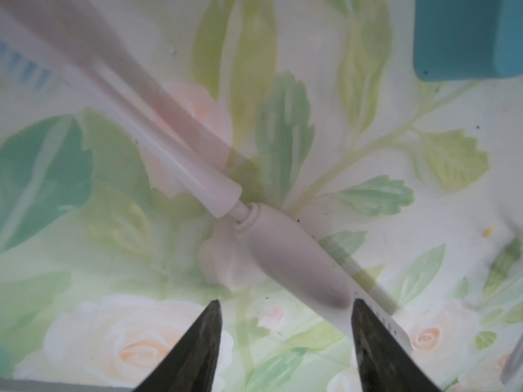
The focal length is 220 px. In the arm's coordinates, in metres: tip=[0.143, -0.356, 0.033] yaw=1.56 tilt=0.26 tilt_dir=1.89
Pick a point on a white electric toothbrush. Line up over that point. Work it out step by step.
White electric toothbrush: pixel (288, 258)
Going straight down, the gripper lands at: (279, 276)
Offset right in the image ≈ 0.000 m
Offset up in the image ≈ 0.027 m
Image right, in the arm's axes = (cos(yaw), sin(yaw)) = (cos(1.56), sin(1.56)) = (0.011, 1.000)
Image up, in the arm's axes = (-sin(yaw), cos(yaw)) = (-1.000, 0.011)
Move = offset right * image right + offset up * image up = 0.000 * (0.011, 1.000) + 0.027 * (-1.000, 0.011) = (-0.027, 0.000) m
Target = tip + move = (0.143, -0.356) + (-0.027, 0.000) = (0.116, -0.356) m
Length of the move = sqrt((-0.027)^2 + 0.000^2) = 0.027 m
Lined up before moving (within 0.02 m)? 0.027 >= 0.02, so no
